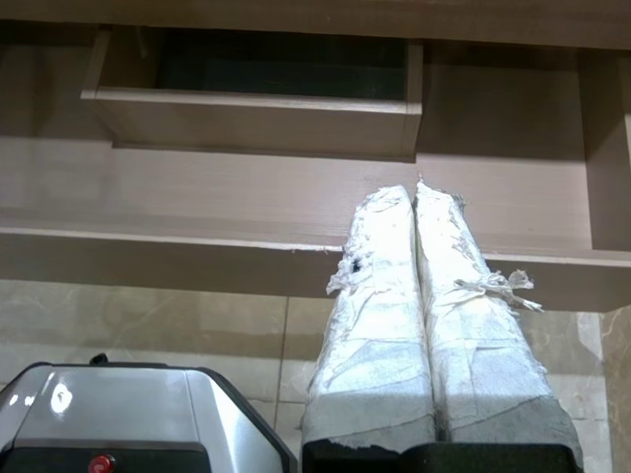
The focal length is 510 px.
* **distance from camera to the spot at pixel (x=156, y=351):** 0.927 meters
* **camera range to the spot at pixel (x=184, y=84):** 0.810 meters
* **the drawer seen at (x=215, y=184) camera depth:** 0.731 meters
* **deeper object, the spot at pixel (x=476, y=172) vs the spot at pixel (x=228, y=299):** the spot at pixel (x=228, y=299)
